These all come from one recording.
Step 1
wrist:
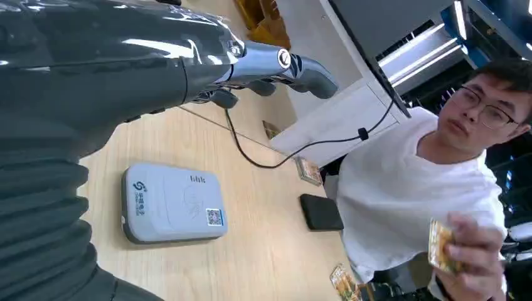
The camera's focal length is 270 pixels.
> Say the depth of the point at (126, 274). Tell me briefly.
Roughly 241 millimeters from the viewpoint.
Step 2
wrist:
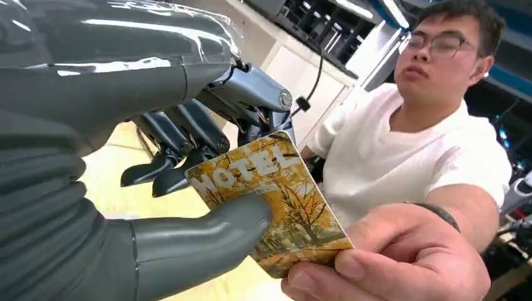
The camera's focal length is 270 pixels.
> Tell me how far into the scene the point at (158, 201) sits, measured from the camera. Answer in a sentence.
The point at (158, 201) sits about 307 millimeters away.
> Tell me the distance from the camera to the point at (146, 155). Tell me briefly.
Looks like 353 millimeters.
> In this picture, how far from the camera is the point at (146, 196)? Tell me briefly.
Maybe 303 millimeters.
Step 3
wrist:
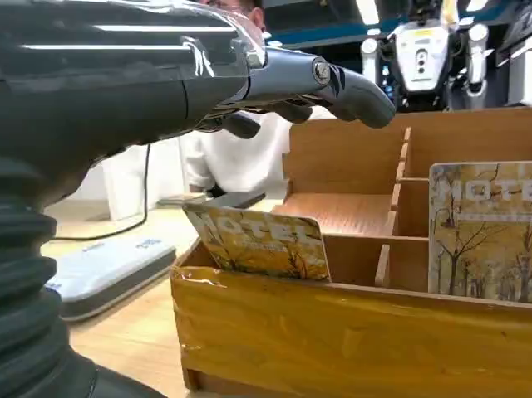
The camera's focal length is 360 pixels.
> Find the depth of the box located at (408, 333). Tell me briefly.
Approximately 125 millimeters.
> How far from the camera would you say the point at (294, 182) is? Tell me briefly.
Close to 285 millimeters.
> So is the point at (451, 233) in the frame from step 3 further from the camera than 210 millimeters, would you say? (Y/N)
N
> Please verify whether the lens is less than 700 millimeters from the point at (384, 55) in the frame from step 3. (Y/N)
N
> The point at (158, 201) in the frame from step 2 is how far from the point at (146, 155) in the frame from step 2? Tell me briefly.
Approximately 77 millimeters.
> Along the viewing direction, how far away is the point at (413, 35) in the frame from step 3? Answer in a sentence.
The camera is 1499 millimeters from the point at (413, 35) in the frame from step 3.
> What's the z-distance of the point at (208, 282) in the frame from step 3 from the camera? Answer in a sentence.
It's roughly 159 millimeters from the lens.
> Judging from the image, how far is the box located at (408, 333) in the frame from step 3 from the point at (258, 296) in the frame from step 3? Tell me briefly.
About 59 millimeters, straight-line.
